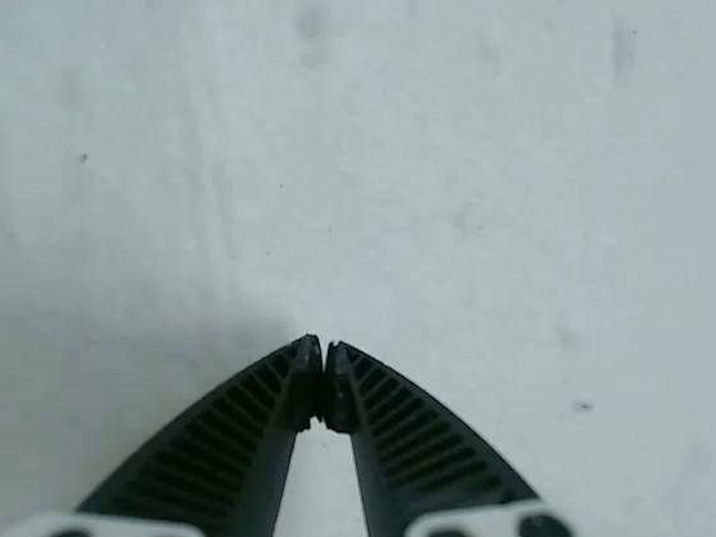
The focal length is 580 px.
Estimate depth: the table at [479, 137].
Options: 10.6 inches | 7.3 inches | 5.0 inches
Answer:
7.3 inches
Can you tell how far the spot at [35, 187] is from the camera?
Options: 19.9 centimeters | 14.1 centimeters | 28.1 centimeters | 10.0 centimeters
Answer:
14.1 centimeters
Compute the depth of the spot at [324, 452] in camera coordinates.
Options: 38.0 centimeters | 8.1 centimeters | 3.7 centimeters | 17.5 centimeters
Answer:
17.5 centimeters
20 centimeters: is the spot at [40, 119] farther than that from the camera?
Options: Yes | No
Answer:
No
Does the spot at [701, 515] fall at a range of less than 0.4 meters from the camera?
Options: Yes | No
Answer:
Yes
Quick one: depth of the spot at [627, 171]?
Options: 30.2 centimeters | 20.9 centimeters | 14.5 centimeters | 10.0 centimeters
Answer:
20.9 centimeters
